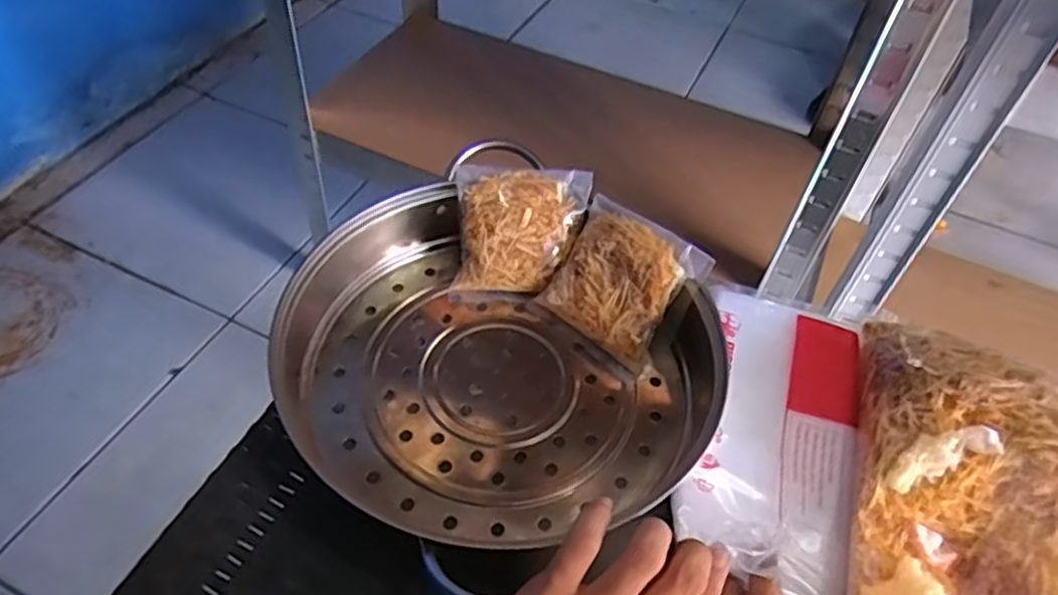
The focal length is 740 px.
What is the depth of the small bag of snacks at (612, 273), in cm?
49.8
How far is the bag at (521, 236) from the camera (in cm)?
52.7
